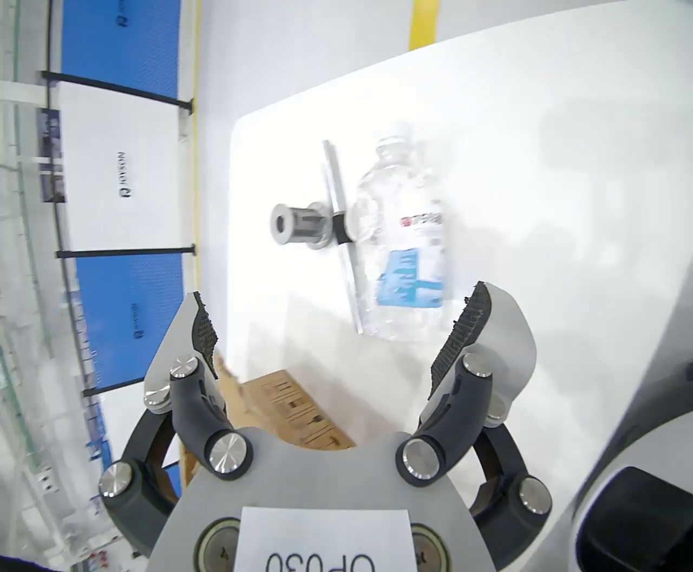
- nearer of point (56, 246) and the rod near (341, 238): rod near (341, 238)
- depth reading for point (171, 94) (metres): 2.32
- proximity winner point (135, 400) vs point (69, 62): point (69, 62)
